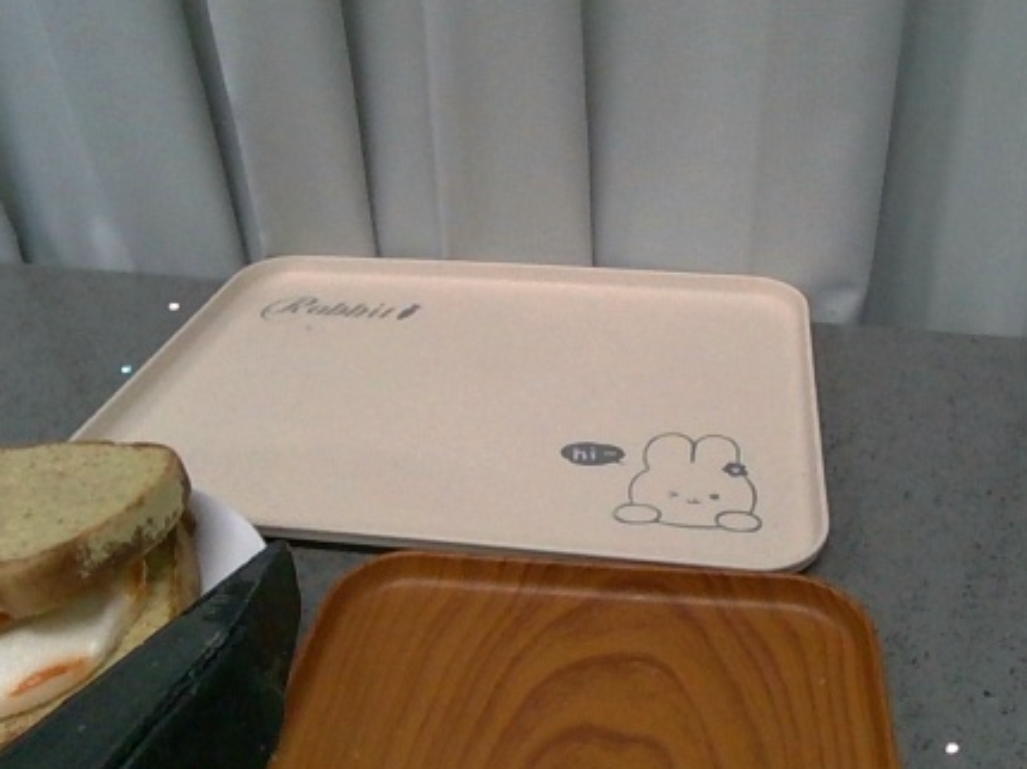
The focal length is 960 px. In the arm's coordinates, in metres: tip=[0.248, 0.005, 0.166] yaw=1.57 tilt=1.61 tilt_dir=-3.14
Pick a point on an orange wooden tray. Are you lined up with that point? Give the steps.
Orange wooden tray: at (521, 734)
Spot straight below the gripper: below the image
Gap right in the image ≈ -0.042 m
Gap up in the image ≈ 0.159 m
Image right, in the arm's axes = (cos(yaw), sin(yaw)) = (cos(1.57), sin(1.57)) = (0.001, 1.000)
Image up, in the arm's axes = (-sin(yaw), cos(yaw)) = (-1.000, 0.001)
Move = gap right * image right + gap up * image up = -0.042 * (0.001, 1.000) + 0.159 * (-1.000, 0.001) = (-0.159, -0.042) m
Target = tip + move = (0.248, 0.005) + (-0.159, -0.042) = (0.089, -0.037) m
Length of the move = sqrt((-0.159)^2 + (-0.042)^2) = 0.164 m
Lined up (within 0.02 m)? 0.164 >= 0.02, so no
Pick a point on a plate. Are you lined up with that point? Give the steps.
Plate: at (228, 543)
Spot straight below the gripper: below the image
Gap right in the image ≈ -0.159 m
Gap up in the image ≈ 0.216 m
Image right, in the arm's axes = (cos(yaw), sin(yaw)) = (cos(1.57), sin(1.57)) = (0.001, 1.000)
Image up, in the arm's axes = (-sin(yaw), cos(yaw)) = (-1.000, 0.001)
Move = gap right * image right + gap up * image up = -0.159 * (0.001, 1.000) + 0.216 * (-1.000, 0.001) = (-0.216, -0.159) m
Target = tip + move = (0.248, 0.005) + (-0.216, -0.159) = (0.032, -0.154) m
Length of the move = sqrt((-0.216)^2 + (-0.159)^2) = 0.268 m
Lined up (within 0.02 m)? 0.268 >= 0.02, so no
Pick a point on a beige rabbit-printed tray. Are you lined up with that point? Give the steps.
Beige rabbit-printed tray: at (617, 414)
Spot straight below the gripper: below the image
Gap right in the image ≈ -0.004 m
Gap up in the image ≈ 0.357 m
Image right, in the arm's axes = (cos(yaw), sin(yaw)) = (cos(1.57), sin(1.57)) = (0.001, 1.000)
Image up, in the arm's axes = (-sin(yaw), cos(yaw)) = (-1.000, 0.001)
Move = gap right * image right + gap up * image up = -0.004 * (0.001, 1.000) + 0.357 * (-1.000, 0.001) = (-0.357, -0.004) m
Target = tip + move = (0.248, 0.005) + (-0.357, -0.004) = (-0.109, 0.001) m
Length of the move = sqrt((-0.357)^2 + (-0.004)^2) = 0.357 m
Lined up (within 0.02 m)? 0.357 >= 0.02, so no
